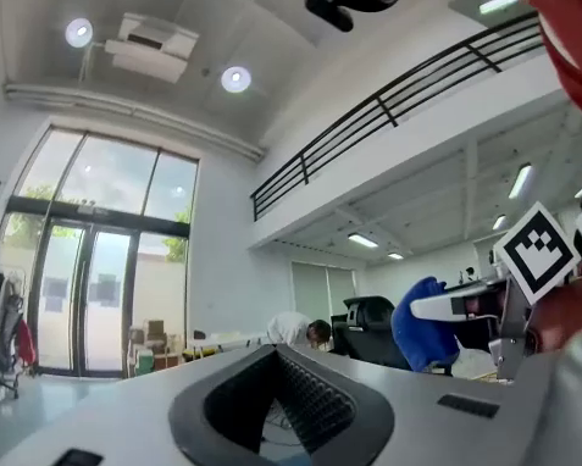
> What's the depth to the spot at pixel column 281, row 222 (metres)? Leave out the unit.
3.09
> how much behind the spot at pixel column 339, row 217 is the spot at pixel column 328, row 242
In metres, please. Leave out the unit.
1.29
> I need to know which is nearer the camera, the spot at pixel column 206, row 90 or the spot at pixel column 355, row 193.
spot at pixel column 355, row 193
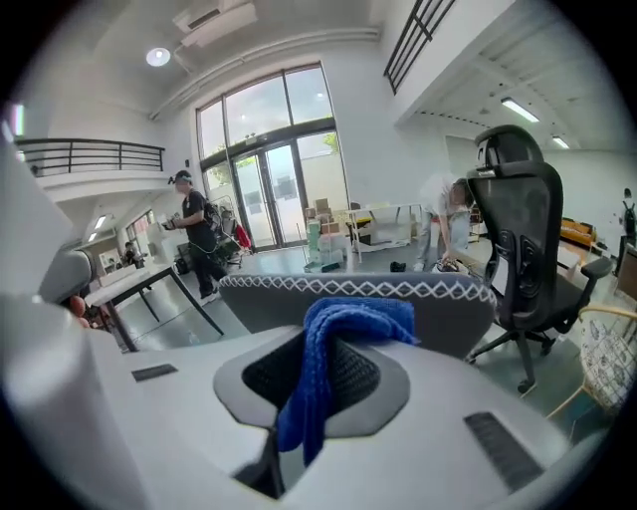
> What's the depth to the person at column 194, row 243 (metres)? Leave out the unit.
1.59
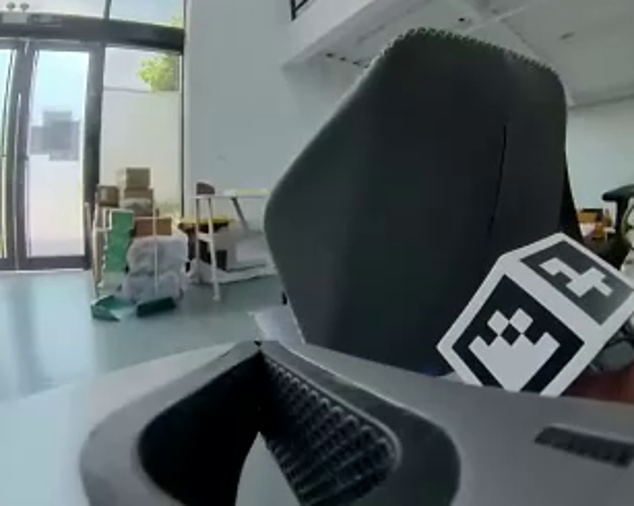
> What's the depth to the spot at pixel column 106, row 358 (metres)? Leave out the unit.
1.21
